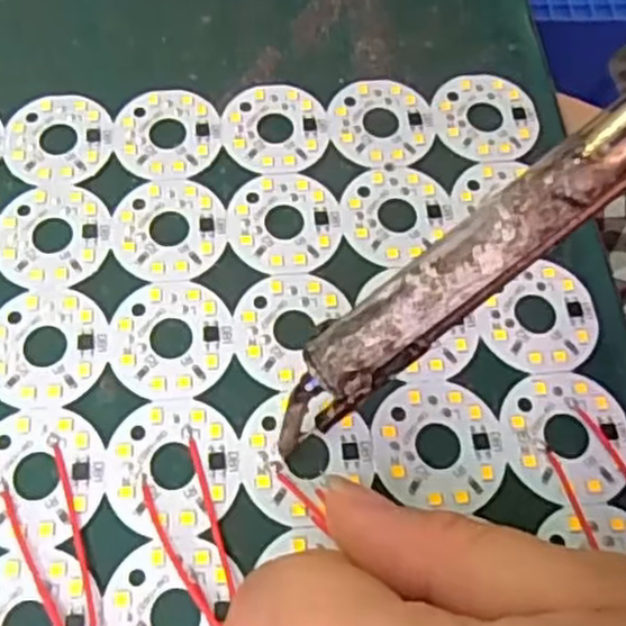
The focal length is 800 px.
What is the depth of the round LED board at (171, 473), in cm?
18.3
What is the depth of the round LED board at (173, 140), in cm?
22.8
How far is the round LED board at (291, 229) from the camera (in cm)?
21.5
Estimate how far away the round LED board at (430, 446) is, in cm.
18.7
